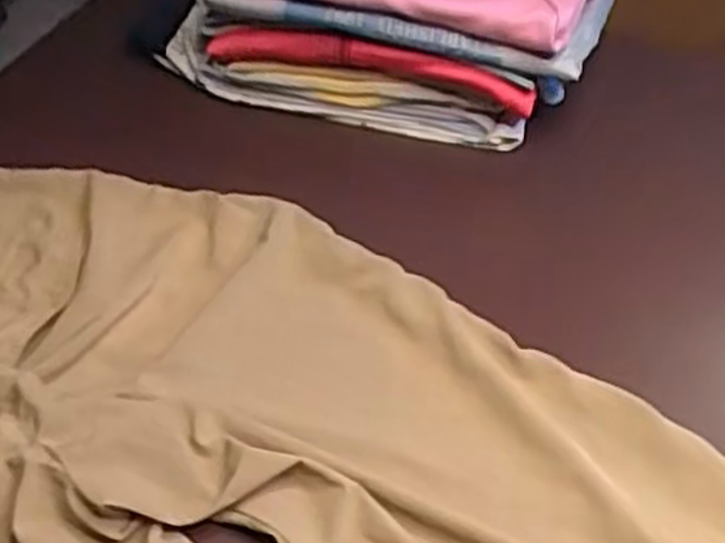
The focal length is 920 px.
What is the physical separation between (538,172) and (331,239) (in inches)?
8.23

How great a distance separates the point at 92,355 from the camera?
610 mm

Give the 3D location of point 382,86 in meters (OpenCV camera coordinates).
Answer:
(0.017, -0.149, 0.739)

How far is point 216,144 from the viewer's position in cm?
82.6

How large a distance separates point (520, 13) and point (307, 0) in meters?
0.166

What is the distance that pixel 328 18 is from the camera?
711 millimetres

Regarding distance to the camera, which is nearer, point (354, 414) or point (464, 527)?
point (464, 527)

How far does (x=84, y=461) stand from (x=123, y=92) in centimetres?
45.4

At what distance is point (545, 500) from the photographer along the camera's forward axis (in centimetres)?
51.6

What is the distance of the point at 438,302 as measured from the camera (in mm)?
610

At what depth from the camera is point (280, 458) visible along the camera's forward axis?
0.509 metres

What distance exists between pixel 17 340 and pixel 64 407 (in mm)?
111

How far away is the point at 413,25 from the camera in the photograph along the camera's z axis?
69.2cm

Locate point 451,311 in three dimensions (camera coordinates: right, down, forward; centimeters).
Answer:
(6.0, 2.6, 60.4)

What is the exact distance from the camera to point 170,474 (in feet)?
1.659

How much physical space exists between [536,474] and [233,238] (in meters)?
0.271

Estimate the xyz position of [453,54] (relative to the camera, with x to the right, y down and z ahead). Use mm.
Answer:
(71, -168, 701)

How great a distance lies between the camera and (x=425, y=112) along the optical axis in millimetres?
750

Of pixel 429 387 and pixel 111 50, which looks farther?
pixel 111 50

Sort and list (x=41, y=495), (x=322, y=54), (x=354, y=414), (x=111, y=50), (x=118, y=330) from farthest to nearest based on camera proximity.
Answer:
(x=111, y=50), (x=322, y=54), (x=118, y=330), (x=354, y=414), (x=41, y=495)

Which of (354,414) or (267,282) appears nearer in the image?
(354,414)

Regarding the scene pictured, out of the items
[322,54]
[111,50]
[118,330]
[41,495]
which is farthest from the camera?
[111,50]

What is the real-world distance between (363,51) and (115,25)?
0.834 ft
